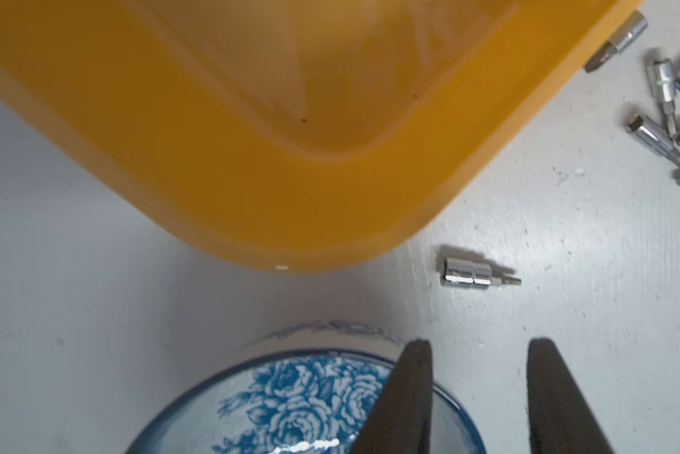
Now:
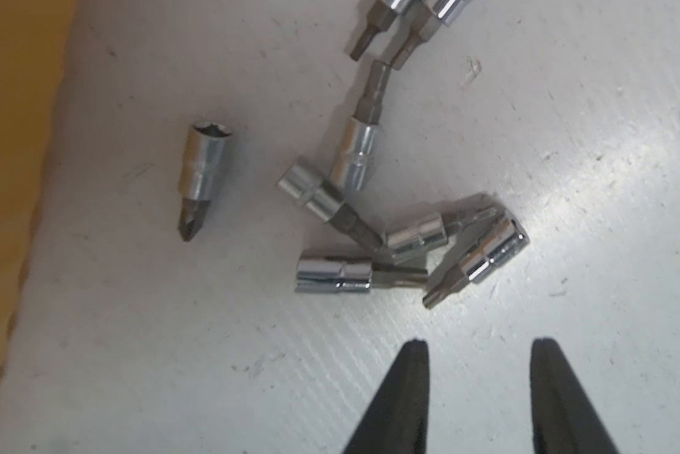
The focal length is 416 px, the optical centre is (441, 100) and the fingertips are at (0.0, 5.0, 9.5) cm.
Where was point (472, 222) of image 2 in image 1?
out of view
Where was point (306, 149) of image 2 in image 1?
[670, 56]
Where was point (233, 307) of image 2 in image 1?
[580, 129]
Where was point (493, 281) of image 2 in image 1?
out of view
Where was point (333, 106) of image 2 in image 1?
out of view
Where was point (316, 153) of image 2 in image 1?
[674, 60]
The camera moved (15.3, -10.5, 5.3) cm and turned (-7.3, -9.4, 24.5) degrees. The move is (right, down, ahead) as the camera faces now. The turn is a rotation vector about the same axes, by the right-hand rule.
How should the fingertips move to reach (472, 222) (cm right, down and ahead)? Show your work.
Match in image 1: out of view, so can't triangulate
Depth: about 12.7 cm
Right of the camera: about 0.9 cm
Down from the camera: about 3.5 cm
From the fingertips = (right, down, depth) - fingertips = (0.9, 3.5, 12.7) - (0.0, 5.0, 9.5) = (0.9, -1.5, 3.2) cm
If I closed now, would that point be between the fingertips? no
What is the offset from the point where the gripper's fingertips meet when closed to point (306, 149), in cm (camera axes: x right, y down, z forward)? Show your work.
Match in image 1: (670, 56)
Lens distortion: small
Corrected for the turn = (670, 56) rotated by (7.3, 9.4, -24.5) degrees = (719, -127)
Shift in x = 719 - 306 = 413 px
Pixels from centre = 719 - 441 = 278 px
Depth = (focal length * move right - pixels from centre * move ahead) / shift = (416 * 15.3 - 278 * 5.3) / 413 = (6364.8 - 1473.4) / 413 = 4891.4 / 413 = 11.8 cm
Right of the camera = (x - centre x) * depth / focal length = (306 - 441) * 11.8 / 416 = -3.8 cm
Down from the camera = (y - centre y) * depth / focal length = (149 - 100) * 11.8 / 416 = 1.4 cm
From the fingertips = (right, down, depth) - fingertips = (-3.8, 1.4, 11.8) - (0.0, 5.0, 9.5) = (-3.8, -3.6, 2.3) cm
If I closed now, would that point be between the fingertips? no
